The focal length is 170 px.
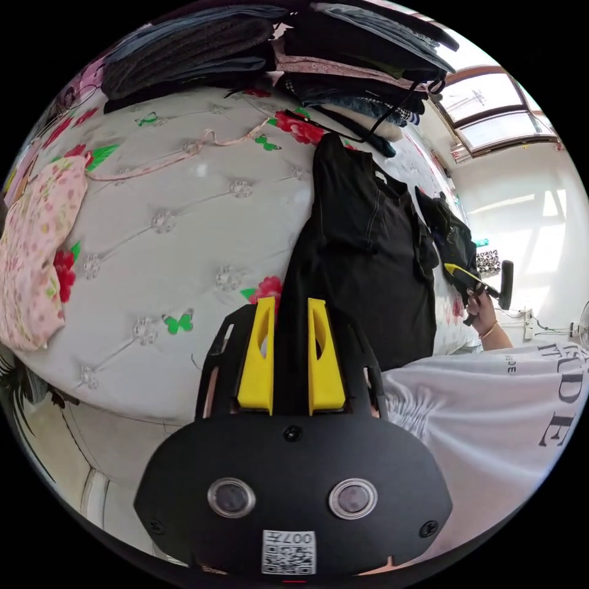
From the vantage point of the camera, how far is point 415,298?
1.489 ft

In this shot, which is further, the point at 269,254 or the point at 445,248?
the point at 445,248

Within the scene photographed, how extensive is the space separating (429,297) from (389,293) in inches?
10.80

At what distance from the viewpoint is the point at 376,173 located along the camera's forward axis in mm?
427

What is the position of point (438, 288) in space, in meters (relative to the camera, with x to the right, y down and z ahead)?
(0.622, -0.046, 0.593)

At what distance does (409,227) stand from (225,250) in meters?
0.566

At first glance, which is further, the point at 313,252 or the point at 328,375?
the point at 313,252

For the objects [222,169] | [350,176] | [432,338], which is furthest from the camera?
[432,338]

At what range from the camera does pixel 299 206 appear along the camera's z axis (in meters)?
0.296

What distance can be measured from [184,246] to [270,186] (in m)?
0.182

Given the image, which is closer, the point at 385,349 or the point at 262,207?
the point at 262,207

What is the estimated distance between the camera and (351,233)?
1.059ft

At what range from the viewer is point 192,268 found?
213 millimetres

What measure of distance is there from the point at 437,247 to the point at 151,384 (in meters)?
1.039

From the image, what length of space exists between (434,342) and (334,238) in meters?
0.610

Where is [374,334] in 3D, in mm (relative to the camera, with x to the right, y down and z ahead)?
(177, 77, 358)

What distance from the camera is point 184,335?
0.201m

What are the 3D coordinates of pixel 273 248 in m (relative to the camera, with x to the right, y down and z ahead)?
(-0.035, -0.082, 0.270)

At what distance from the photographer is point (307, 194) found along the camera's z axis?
305 mm

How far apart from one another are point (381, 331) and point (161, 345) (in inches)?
16.59

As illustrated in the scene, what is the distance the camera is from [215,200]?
229mm

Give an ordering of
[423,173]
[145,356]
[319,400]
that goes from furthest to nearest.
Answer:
[423,173] → [145,356] → [319,400]

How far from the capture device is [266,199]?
26.8cm
